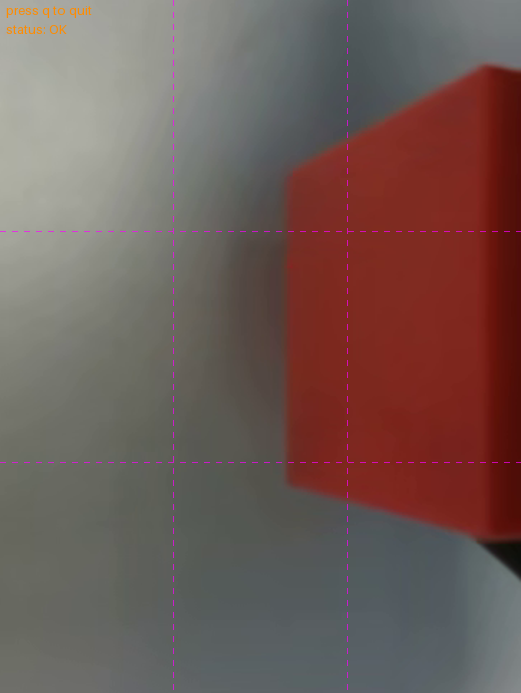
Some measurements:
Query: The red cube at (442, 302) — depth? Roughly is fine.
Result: approximately 7 centimeters
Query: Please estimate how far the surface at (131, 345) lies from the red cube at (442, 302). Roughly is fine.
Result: approximately 6 centimeters
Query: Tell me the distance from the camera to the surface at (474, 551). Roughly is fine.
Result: approximately 14 centimeters
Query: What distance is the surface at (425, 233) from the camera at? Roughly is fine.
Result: approximately 8 centimeters
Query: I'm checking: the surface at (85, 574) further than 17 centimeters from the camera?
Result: nope
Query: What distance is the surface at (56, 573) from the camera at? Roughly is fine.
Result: approximately 11 centimeters
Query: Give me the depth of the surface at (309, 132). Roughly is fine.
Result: approximately 12 centimeters
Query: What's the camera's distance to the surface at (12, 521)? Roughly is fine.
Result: approximately 11 centimeters
